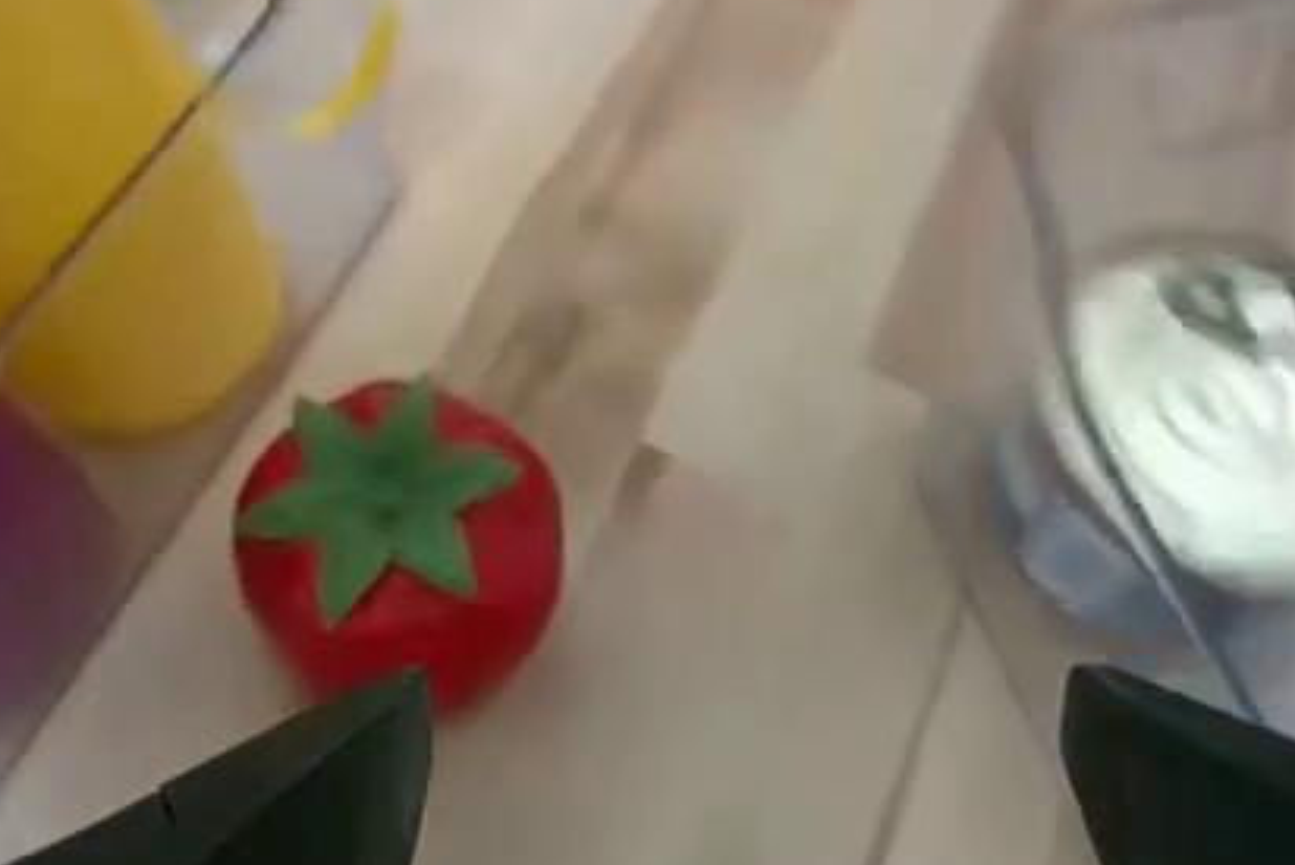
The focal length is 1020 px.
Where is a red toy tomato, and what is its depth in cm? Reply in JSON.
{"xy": [397, 504], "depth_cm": 17.9}
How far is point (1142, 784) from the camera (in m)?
0.09
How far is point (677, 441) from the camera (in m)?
0.25
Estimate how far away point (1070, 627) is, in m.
0.24
